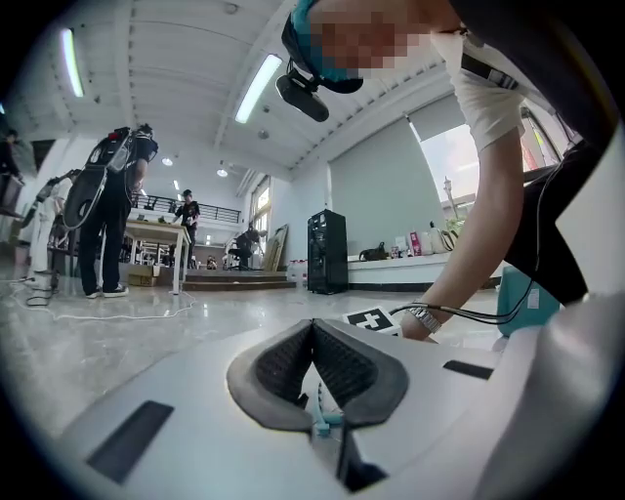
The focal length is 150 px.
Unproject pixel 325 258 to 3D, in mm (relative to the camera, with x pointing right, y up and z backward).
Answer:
(156, -114, -1868)

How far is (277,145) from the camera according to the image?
300.1cm

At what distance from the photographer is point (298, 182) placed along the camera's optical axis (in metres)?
3.75

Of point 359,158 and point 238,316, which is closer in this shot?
point 238,316

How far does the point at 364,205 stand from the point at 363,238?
569 millimetres

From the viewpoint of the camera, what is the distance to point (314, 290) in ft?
6.41

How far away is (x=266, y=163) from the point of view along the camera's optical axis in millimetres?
3456

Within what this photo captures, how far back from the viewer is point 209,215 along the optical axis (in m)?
5.50

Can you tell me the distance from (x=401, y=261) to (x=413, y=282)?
291mm

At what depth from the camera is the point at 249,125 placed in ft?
7.78

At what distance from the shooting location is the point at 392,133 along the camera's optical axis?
1952 mm

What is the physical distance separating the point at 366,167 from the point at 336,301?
7.589ft

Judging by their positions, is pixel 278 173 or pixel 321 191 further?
pixel 278 173

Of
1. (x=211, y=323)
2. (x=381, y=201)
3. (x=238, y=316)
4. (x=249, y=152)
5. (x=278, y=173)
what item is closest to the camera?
(x=211, y=323)

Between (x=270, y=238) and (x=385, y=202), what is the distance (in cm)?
324.0

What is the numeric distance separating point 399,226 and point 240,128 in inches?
141.09

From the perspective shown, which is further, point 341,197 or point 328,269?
point 341,197

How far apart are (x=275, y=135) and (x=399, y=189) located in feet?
9.14

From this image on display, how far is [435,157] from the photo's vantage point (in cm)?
151.1

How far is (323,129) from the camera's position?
2570 mm

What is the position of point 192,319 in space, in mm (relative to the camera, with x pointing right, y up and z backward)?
(-722, -423, -687)

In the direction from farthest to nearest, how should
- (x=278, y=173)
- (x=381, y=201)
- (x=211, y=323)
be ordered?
(x=278, y=173), (x=381, y=201), (x=211, y=323)

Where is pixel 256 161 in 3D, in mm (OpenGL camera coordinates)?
(-1453, 2240, -3289)
